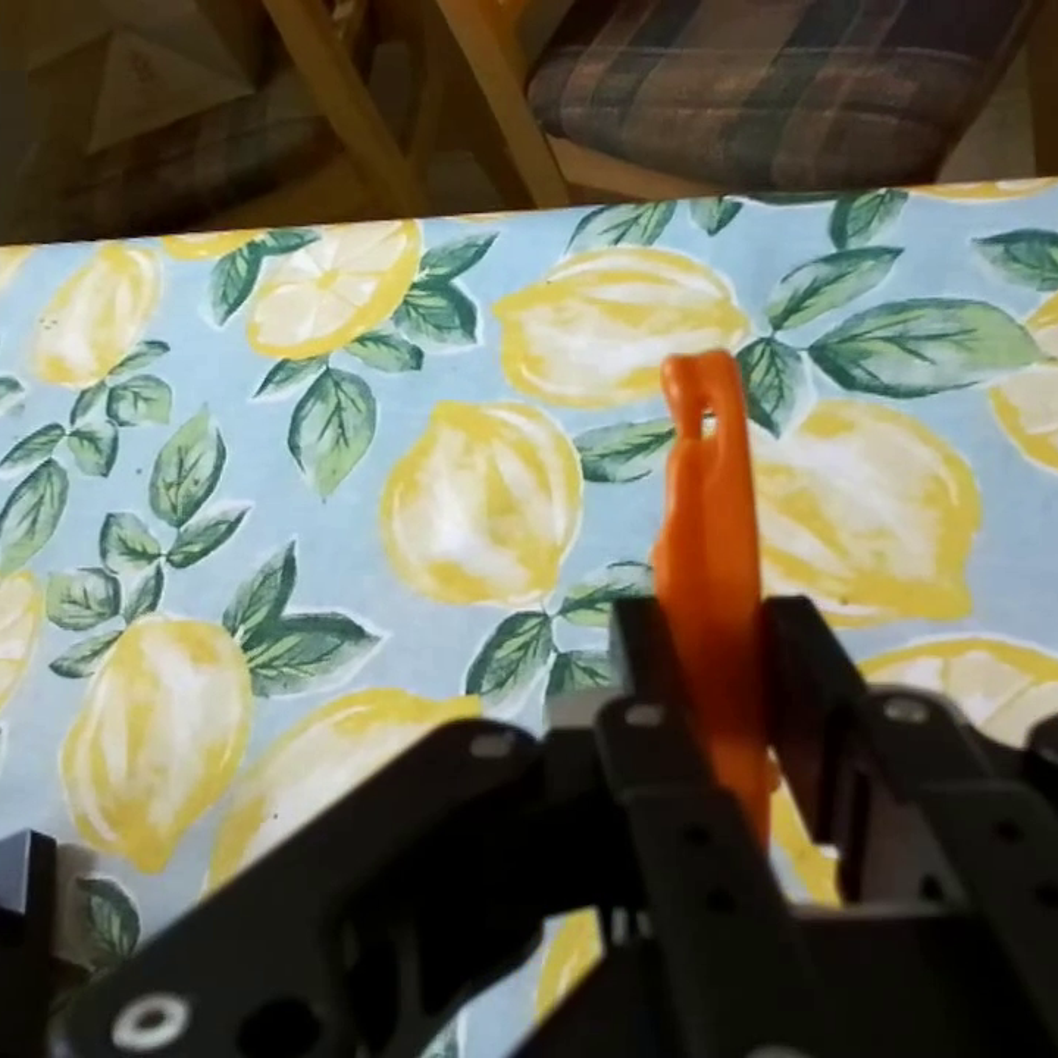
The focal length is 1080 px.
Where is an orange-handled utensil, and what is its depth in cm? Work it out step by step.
Position in the image: (713, 544)
Opposite edges: (658, 604), (761, 597)
Span in pixels = √((761 - 658)² + (604 - 597)²) = 103 px
True span ≈ 1.6 cm
Depth = focal length × true span / span in pixels = 1080 × 1.6 / 103 = 16.8 cm
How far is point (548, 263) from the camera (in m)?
0.39
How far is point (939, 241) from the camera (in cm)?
32.7
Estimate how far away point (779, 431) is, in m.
0.31
